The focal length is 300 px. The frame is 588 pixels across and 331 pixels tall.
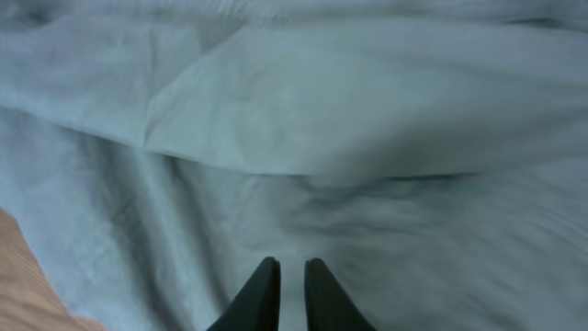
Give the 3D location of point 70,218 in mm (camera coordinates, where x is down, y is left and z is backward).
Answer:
(35, 144, -192)

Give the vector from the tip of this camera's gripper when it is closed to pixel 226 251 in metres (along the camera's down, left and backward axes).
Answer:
(0.019, 0.040, -0.091)

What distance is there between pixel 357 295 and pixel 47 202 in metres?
0.207

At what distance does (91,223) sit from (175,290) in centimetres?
6.9

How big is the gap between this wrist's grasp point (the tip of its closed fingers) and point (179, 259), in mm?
116

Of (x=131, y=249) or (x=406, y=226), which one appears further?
(x=131, y=249)

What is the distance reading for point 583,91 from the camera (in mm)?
136

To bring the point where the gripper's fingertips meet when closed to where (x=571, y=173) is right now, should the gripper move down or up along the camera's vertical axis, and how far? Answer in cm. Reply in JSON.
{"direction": "up", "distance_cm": 3.1}

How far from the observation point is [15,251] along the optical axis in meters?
0.278

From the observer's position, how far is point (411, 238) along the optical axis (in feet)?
0.523

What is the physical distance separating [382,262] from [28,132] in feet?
0.812

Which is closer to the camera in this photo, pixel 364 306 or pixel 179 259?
pixel 364 306

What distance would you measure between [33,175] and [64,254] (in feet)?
0.191

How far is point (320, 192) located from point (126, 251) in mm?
128

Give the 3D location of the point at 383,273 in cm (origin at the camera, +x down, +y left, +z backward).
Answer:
(6.0, -5.0, -16.3)

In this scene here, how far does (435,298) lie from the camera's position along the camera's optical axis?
156 millimetres

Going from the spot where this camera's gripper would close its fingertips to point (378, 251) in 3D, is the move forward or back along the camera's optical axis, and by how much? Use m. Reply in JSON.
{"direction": "forward", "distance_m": 0.069}

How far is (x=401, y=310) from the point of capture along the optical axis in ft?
0.524

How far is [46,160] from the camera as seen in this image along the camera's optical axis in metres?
0.200

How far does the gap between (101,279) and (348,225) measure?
15.9cm

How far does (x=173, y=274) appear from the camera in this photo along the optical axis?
183mm

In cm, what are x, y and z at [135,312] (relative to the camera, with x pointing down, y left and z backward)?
(9.1, 9.6, -18.2)

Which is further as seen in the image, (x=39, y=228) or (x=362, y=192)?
(x=39, y=228)

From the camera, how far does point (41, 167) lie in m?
0.199

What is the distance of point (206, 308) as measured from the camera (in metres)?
0.179
